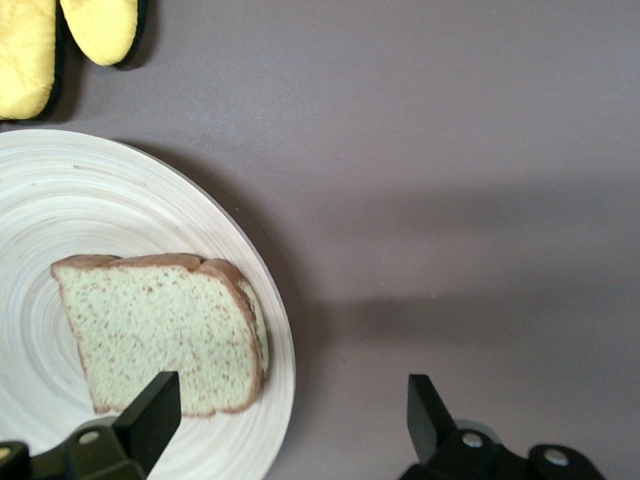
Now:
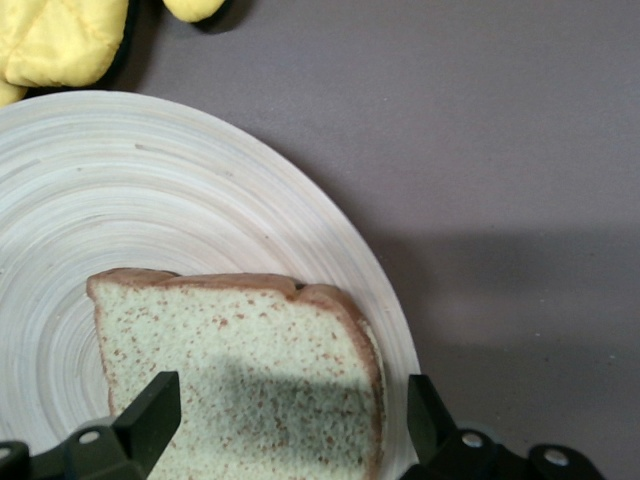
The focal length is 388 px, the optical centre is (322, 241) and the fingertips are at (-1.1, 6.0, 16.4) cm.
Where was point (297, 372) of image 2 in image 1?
[201, 320]
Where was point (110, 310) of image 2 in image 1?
[70, 286]
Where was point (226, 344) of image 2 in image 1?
[153, 304]
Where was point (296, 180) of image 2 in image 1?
[188, 189]
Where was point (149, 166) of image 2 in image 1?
[86, 180]
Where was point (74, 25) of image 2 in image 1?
[14, 74]
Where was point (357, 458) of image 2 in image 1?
[246, 373]
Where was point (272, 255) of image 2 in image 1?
[183, 240]
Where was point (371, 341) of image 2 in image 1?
[247, 295]
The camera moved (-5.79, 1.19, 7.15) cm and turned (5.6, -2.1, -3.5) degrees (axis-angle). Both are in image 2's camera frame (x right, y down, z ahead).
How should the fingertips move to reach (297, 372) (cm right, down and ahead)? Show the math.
Match in image 1: (201, 320)
Lens distortion: small
Without the rotation = (201, 320) rotated by (-5.6, 2.1, 3.5) degrees = (208, 352)
Disparity in x = 208 - 297 = -89 px
Pixels from centre = 208 - 322 = -114 px
Depth = (focal length × move right - pixels from centre × move ahead) / disparity = (388 × (-5.79) - (-114) × 7.15) / (-89) = (-2246.52 - (-815.1)) / (-89) = -1431.42 / (-89) = 16.1 cm
Right of the camera = (x - centre x) × depth / focal length = (297 - 322) × 16.1 / 388 = -1.0 cm
Down from the camera = (y - centre y) × depth / focal length = (372 - 241) × 16.1 / 388 = 5.4 cm
From the fingertips = (right, down, depth) - fingertips = (-1.0, 5.4, 16.1) - (-1.1, 6.0, 16.4) = (0.1, -0.6, -0.3) cm
Between the fingers? yes
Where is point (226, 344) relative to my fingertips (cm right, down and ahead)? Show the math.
Match in image 1: (153, 304)
Lens distortion: small
Without the rotation = (153, 304) rotated by (-5.6, 2.1, 3.5) degrees = (162, 332)
Disparity in x = 162 - 226 = -64 px
Pixels from centre = 162 - 322 = -160 px
Depth = (focal length × move right - pixels from centre × move ahead) / disparity = (388 × (-5.79) - (-160) × 7.15) / (-64) = (-2246.52 - (-1144)) / (-64) = -1102.52 / (-64) = 17.2 cm
Right of the camera = (x - centre x) × depth / focal length = (226 - 322) × 17.2 / 388 = -4.3 cm
Down from the camera = (y - centre y) × depth / focal length = (344 - 241) × 17.2 / 388 = 4.6 cm
From the fingertips = (right, down, depth) - fingertips = (-4.3, 4.6, 17.2) - (-1.1, 6.0, 16.4) = (-3.2, -1.4, 0.8) cm
Between the fingers? maybe
